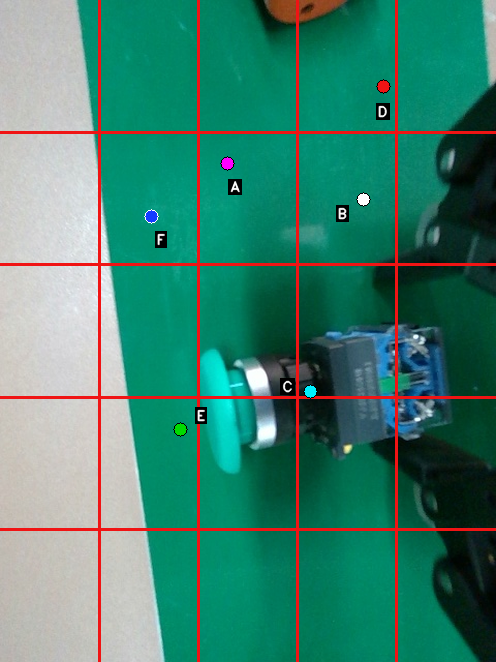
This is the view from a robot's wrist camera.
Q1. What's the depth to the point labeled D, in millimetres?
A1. 146mm

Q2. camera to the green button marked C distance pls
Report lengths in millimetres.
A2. 122mm

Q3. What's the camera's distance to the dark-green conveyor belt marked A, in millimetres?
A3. 140mm

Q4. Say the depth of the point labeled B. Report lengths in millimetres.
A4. 146mm

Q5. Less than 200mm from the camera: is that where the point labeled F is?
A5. Yes

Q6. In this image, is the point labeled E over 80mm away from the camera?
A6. Yes

